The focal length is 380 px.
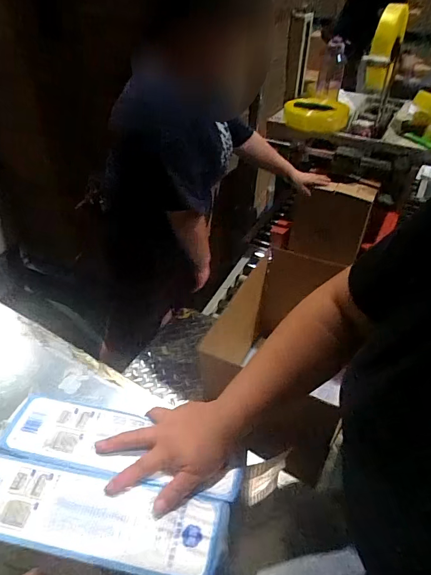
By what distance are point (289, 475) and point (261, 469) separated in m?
0.15

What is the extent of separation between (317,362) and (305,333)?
4.3 cm

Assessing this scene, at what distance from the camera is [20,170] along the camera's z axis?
1.68 m

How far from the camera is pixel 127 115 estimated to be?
1.30 m

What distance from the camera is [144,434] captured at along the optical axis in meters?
0.49

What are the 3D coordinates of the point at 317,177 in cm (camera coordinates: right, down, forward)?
(36.7, -39.5, 135.5)

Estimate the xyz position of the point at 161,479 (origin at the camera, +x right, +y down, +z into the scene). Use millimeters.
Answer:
(-66, 237, 466)

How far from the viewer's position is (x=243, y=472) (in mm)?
472

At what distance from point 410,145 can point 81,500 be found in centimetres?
135.3

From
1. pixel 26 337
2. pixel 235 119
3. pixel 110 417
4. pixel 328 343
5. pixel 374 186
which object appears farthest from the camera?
pixel 235 119

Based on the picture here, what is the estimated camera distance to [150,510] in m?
0.44

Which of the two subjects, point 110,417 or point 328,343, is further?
point 110,417

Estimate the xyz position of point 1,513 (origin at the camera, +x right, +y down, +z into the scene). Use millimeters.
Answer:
(-247, 261, 437)

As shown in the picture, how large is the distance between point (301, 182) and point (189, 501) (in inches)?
44.46

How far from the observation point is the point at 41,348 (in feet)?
2.66

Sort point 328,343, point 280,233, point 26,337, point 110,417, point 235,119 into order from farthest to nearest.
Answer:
point 235,119 → point 280,233 → point 26,337 → point 110,417 → point 328,343

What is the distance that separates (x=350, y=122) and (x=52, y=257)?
158.1 cm

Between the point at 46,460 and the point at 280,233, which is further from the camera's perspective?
the point at 280,233

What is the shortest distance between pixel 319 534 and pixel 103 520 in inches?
12.33

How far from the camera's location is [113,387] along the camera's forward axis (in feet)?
2.49

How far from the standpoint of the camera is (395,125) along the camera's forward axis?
1.37 m

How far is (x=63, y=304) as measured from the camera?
2.02m
